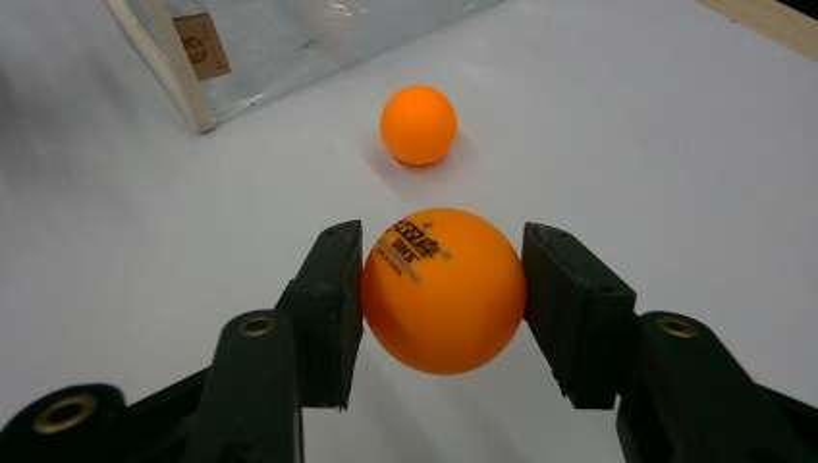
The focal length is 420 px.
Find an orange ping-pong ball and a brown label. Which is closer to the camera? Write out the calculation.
Orange ping-pong ball: at (444, 276), depth ≈ 7.1 cm
Brown label: at (193, 26), depth ≈ 20.5 cm
Comparison: 7.1 < 20.5
Closer to the camera: orange ping-pong ball
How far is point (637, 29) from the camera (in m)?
0.295
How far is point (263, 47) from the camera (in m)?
0.278
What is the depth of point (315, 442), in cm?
15.9
